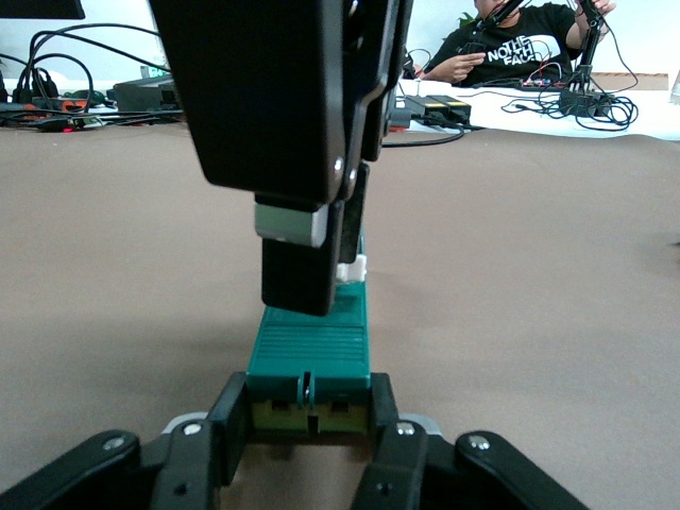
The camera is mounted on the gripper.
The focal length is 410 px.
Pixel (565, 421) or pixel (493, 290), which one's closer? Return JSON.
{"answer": "pixel (565, 421)"}
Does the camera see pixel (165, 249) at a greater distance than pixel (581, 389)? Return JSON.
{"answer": true}
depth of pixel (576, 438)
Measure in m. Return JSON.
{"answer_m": 0.151}
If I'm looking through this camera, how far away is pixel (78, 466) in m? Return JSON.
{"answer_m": 0.098}
